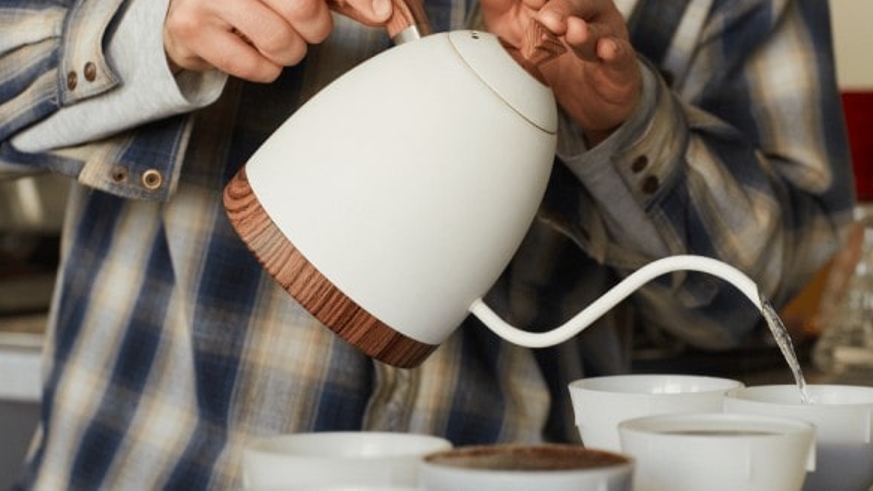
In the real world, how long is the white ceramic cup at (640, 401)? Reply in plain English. It measures roughly 0.08 m.
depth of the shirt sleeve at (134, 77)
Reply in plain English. The shirt sleeve at (134, 77) sits about 1.43 m away.
